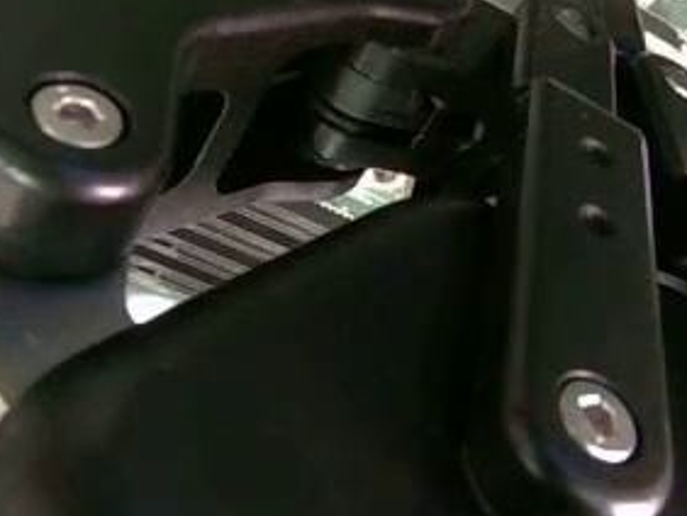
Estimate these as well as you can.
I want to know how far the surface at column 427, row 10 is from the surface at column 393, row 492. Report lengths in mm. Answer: 64 millimetres
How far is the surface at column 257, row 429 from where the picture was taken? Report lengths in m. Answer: 0.068 metres
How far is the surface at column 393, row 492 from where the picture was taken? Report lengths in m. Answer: 0.068 metres
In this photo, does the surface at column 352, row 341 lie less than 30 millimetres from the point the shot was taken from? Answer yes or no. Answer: no
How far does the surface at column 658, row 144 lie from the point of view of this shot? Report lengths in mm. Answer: 114 millimetres
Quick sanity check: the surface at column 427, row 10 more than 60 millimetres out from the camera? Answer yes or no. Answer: yes
